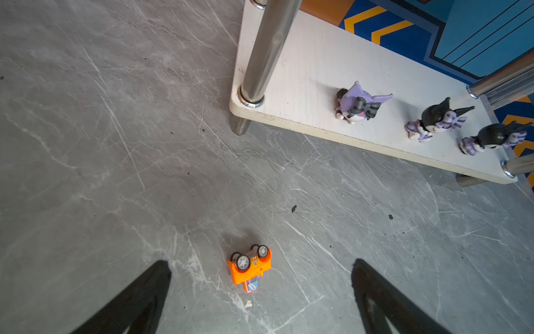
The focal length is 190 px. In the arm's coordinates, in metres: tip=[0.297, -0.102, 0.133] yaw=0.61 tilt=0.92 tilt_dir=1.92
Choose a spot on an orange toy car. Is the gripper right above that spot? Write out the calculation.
Orange toy car: pixel (249, 265)
Where the gripper would land: (222, 260)
Offset right in the image ≈ 0.022 m
Offset up in the image ≈ -0.003 m
Image right, in the arm's axes = (cos(yaw), sin(yaw)) = (cos(0.61), sin(0.61)) = (0.820, 0.573)
Image up, in the arm's axes = (-sin(yaw), cos(yaw)) = (-0.573, 0.820)
Move = offset right · image right + offset up · image up = 0.022 · (0.820, 0.573) + (-0.003) · (-0.573, 0.820) = (0.020, 0.010) m
New position = tip + move = (0.297, -0.102) + (0.020, 0.010) = (0.317, -0.092) m
Distance to move = √(0.020² + 0.010²) = 0.022 m
Lined up (within 0.02 m)? 0.022 ≥ 0.02, so no
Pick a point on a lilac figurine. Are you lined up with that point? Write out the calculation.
Lilac figurine: pixel (358, 107)
Where the gripper would land: (222, 260)
Offset right in the image ≈ 0.118 m
Offset up in the image ≈ 0.137 m
Image right, in the arm's axes = (cos(yaw), sin(yaw)) = (cos(0.61), sin(0.61)) = (0.820, 0.573)
Image up, in the arm's axes = (-sin(yaw), cos(yaw)) = (-0.573, 0.820)
Move = offset right · image right + offset up · image up = 0.118 · (0.820, 0.573) + 0.137 · (-0.573, 0.820) = (0.018, 0.180) m
New position = tip + move = (0.297, -0.102) + (0.018, 0.180) = (0.315, 0.078) m
Distance to move = √(0.018² + 0.180²) = 0.181 m
Lined up (within 0.02 m)? 0.181 ≥ 0.02, so no
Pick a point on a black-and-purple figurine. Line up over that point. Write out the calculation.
Black-and-purple figurine: pixel (440, 118)
Where the gripper would land: (222, 260)
Offset right in the image ≈ 0.238 m
Offset up in the image ≈ 0.146 m
Image right, in the arm's axes = (cos(yaw), sin(yaw)) = (cos(0.61), sin(0.61)) = (0.820, 0.573)
Image up, in the arm's axes = (-sin(yaw), cos(yaw)) = (-0.573, 0.820)
Move = offset right · image right + offset up · image up = 0.238 · (0.820, 0.573) + 0.146 · (-0.573, 0.820) = (0.112, 0.256) m
New position = tip + move = (0.297, -0.102) + (0.112, 0.256) = (0.409, 0.154) m
Distance to move = √(0.112² + 0.256²) = 0.279 m
Lined up to begin with (within 0.02 m)? 0.279 ≥ 0.02, so no
